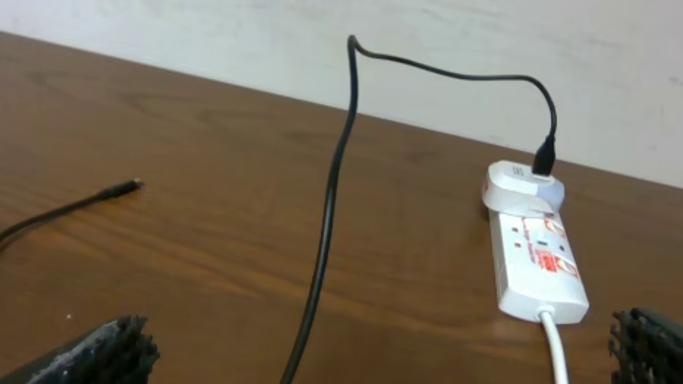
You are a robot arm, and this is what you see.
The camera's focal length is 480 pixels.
Distance of the surface at (54, 219) relative to the surface at (173, 210)? -> 83 mm
Find the distance between the surface at (510, 309) and the camera. -> 343 mm
the surface at (200, 286) or the surface at (314, 15) nearer to camera -> the surface at (200, 286)
Given the surface at (538, 46) and the surface at (54, 219), return the one closer to the camera. -> the surface at (54, 219)
How far does the camera sit from the surface at (79, 280)? -> 322 mm
Not the pixel distance, the real one: how far is the surface at (538, 46) from the surface at (200, 286)? -> 458 mm
Tell me how far it is between the surface at (79, 280) and the surface at (314, 15). -> 394 mm
